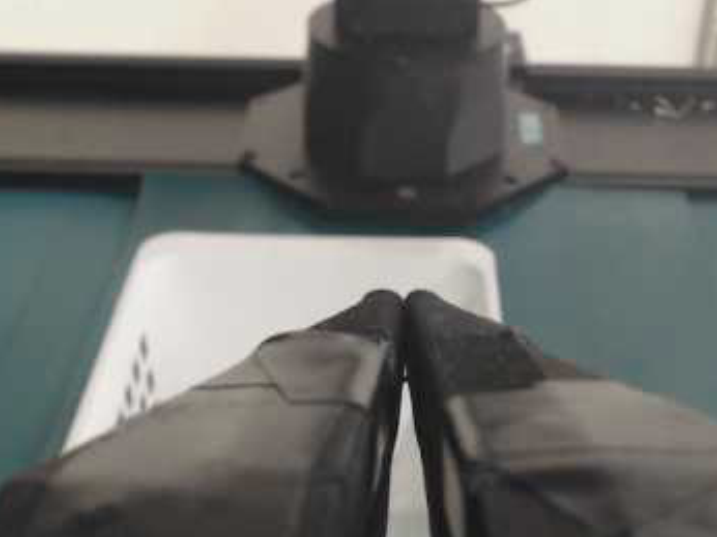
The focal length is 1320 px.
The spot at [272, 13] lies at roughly 144.8 centimeters from the camera.
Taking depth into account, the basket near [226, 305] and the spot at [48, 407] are 15.0 centimeters apart.
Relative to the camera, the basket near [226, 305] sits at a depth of 52.8 centimeters.
